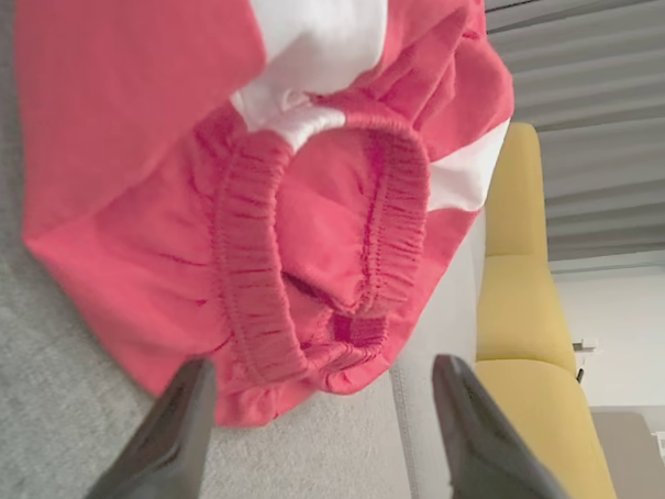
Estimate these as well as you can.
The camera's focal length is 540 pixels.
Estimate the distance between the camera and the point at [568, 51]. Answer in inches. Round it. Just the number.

131

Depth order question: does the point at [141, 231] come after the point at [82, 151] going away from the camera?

Yes.

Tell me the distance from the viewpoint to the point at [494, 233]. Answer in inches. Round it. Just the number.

113

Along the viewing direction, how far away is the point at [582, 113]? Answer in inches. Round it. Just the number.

134

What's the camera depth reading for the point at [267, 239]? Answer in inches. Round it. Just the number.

5

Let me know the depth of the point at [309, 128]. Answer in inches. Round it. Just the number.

5

